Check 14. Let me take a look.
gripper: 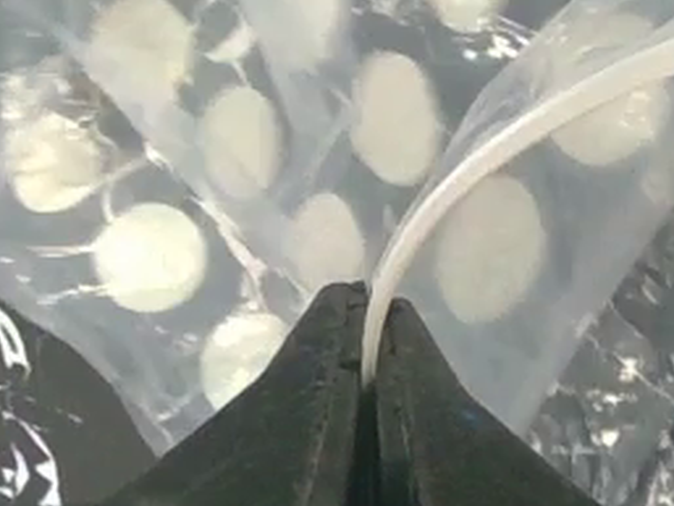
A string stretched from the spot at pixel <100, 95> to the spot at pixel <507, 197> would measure 11.6 cm.
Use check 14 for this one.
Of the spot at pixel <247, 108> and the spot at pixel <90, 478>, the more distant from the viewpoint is the spot at pixel <90, 478>.
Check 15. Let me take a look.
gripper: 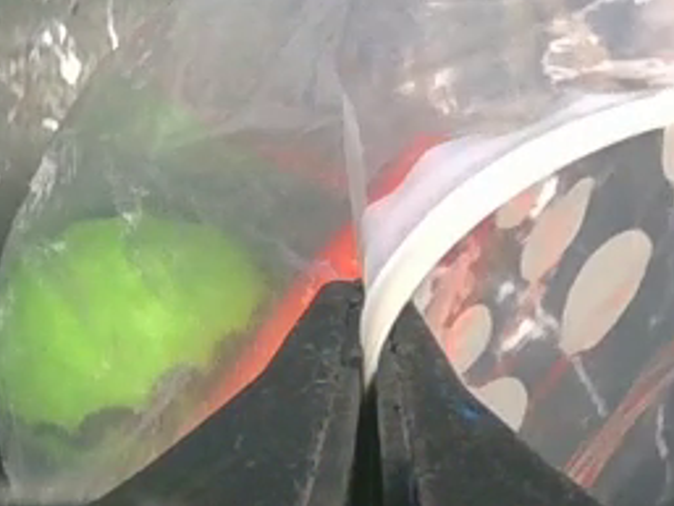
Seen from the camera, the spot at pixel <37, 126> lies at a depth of 37.3 cm.
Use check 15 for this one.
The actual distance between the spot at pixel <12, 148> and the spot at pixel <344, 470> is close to 30.0 cm.
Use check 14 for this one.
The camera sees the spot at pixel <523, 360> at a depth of 30.6 cm.
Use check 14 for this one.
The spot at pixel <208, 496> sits 8.4 cm from the camera.
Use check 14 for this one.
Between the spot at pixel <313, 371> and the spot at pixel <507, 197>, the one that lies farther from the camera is the spot at pixel <507, 197>.
